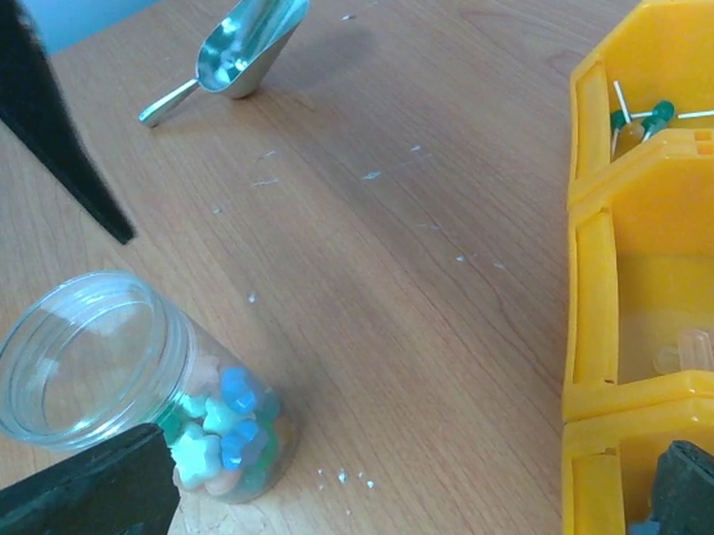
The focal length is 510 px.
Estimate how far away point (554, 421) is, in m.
0.253
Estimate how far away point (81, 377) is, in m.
0.186
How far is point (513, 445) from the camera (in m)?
0.251
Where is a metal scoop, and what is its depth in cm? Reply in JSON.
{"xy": [245, 49], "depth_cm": 43.5}
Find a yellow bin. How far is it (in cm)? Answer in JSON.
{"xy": [644, 171], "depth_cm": 23.7}
